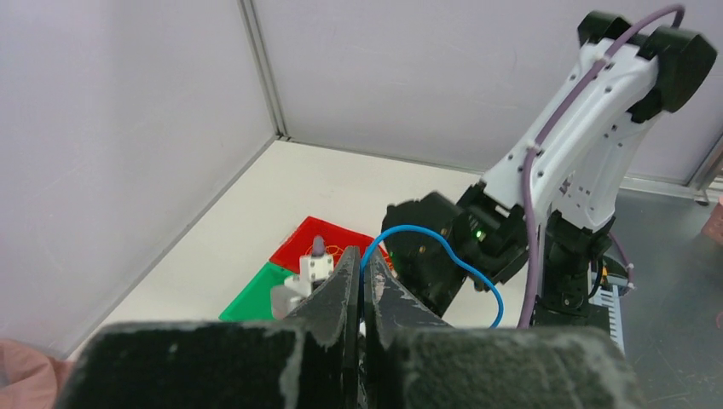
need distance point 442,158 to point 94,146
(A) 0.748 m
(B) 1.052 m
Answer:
(A)
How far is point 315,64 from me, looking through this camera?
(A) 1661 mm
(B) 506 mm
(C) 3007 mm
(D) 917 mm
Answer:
(D)
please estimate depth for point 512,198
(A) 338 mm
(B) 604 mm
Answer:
(A)
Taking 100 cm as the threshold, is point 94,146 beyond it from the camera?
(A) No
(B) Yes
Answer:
(A)
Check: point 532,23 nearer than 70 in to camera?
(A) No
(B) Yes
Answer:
(B)
